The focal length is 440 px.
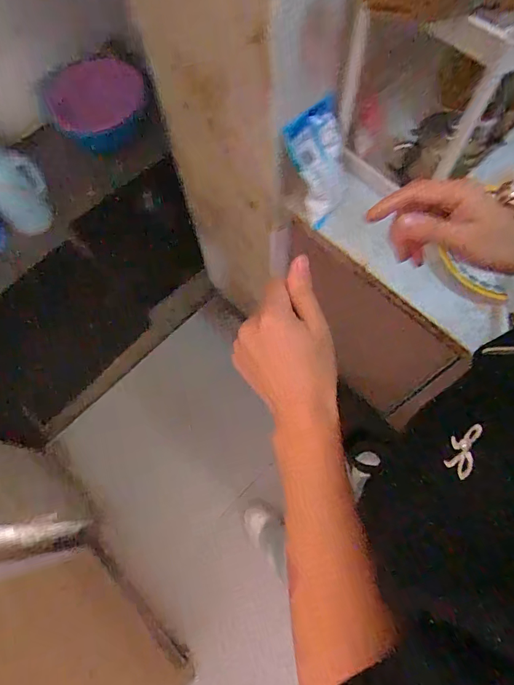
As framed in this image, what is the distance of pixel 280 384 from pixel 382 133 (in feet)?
1.979

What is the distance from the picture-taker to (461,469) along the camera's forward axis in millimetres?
204

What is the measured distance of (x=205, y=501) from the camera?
137.3cm

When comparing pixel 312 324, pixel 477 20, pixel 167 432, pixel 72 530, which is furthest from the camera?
pixel 167 432

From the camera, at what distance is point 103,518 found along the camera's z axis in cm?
122.8

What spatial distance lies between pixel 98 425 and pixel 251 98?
1039mm

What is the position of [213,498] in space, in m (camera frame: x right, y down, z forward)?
(-0.140, 0.499, 1.386)

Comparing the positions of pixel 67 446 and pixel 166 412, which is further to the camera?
pixel 166 412

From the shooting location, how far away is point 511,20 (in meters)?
0.428

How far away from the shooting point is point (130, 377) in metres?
1.409

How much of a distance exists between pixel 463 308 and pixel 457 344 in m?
0.055

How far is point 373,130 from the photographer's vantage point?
0.718 metres

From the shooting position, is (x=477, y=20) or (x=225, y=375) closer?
(x=477, y=20)

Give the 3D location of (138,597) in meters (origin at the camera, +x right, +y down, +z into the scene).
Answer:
(-0.320, 0.692, 1.177)

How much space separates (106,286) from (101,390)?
13.52 inches

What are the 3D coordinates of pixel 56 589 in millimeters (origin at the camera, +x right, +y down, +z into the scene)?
(-502, 620, 1091)

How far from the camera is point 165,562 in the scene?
49.29 inches

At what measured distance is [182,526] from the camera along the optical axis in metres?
1.318

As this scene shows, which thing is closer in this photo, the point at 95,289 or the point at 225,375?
the point at 95,289

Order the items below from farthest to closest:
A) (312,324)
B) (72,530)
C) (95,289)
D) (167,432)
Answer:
(167,432), (95,289), (72,530), (312,324)

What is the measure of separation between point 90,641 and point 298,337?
1.176 metres

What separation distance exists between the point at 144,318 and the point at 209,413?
386 millimetres

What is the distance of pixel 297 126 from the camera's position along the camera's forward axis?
25.00 inches
